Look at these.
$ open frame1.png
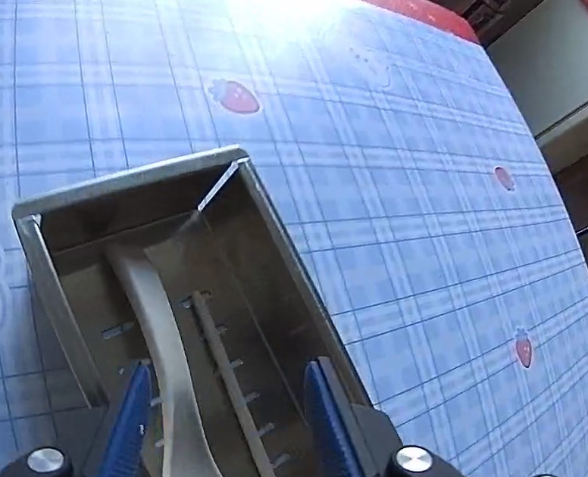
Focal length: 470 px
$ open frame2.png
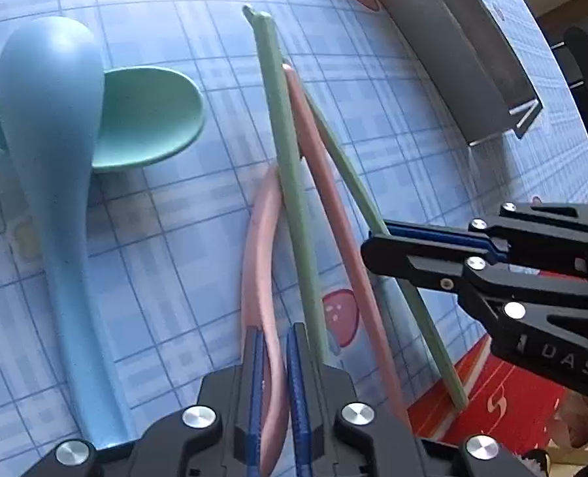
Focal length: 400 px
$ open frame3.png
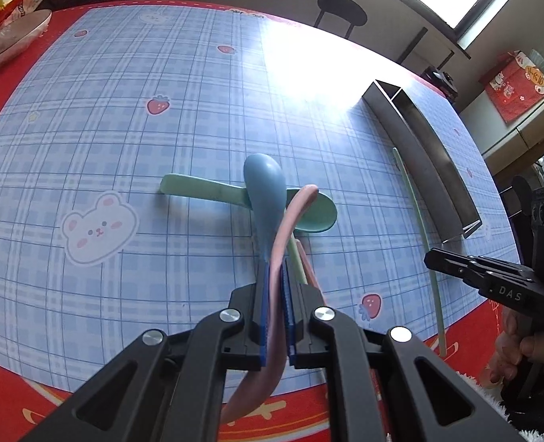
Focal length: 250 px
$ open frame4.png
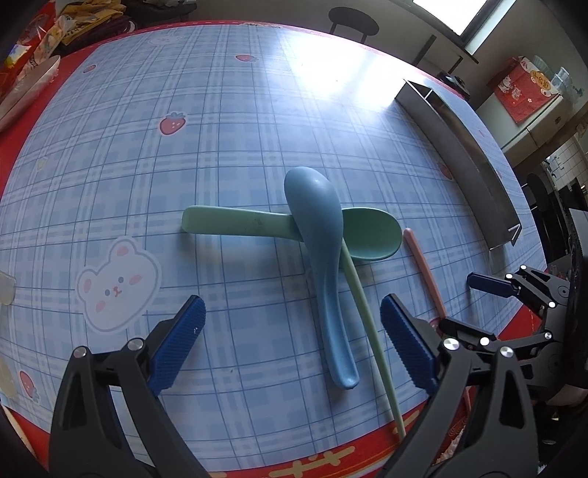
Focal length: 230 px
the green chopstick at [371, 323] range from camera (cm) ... 13.3
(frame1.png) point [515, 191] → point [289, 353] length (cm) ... 31.3
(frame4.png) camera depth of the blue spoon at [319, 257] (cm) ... 13.2
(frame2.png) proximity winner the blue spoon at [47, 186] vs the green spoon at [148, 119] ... blue spoon
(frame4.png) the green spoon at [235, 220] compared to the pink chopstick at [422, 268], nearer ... green spoon
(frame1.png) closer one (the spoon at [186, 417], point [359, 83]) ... spoon at [186, 417]
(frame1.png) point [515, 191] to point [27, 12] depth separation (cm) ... 19.9
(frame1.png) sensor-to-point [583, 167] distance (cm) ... 189.6
